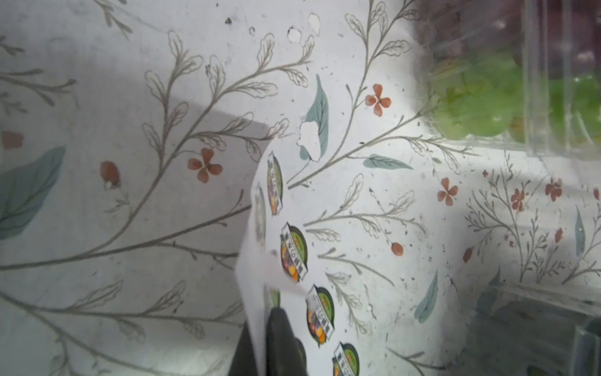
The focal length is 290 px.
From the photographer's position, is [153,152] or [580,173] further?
[580,173]

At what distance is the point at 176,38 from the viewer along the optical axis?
9.9 cm

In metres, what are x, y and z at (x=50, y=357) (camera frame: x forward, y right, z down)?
(0.094, -0.082, 0.051)

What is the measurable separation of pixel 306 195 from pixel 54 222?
0.090m

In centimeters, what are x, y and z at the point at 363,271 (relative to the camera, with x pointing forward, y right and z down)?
(14.3, 2.8, 3.5)

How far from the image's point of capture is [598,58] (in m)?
0.097

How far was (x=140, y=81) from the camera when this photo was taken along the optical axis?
9.6 cm

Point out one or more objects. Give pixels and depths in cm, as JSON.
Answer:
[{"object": "white sticker sheet", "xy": [309, 274], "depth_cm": 13.0}]

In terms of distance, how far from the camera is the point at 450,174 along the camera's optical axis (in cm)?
16.1

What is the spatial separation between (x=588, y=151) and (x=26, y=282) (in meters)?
0.192

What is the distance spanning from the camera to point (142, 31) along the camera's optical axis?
3.72 inches

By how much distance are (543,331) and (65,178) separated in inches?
7.93

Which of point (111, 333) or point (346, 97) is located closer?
point (111, 333)

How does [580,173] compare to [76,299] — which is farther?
[580,173]

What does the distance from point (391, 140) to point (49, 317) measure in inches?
5.82

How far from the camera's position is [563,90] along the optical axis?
0.100 meters

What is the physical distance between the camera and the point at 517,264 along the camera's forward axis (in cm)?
18.9

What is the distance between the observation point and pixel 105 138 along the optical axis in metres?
0.094
